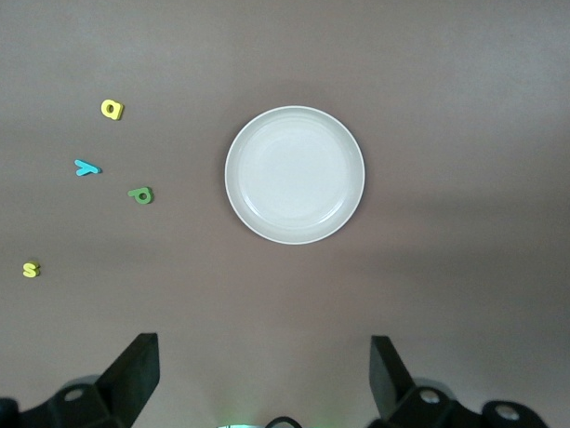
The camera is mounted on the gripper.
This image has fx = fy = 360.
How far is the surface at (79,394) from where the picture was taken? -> 10.8cm
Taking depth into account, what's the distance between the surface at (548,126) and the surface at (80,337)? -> 81.2cm
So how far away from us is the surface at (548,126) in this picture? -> 50.6cm
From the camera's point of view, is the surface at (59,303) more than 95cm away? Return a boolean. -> false
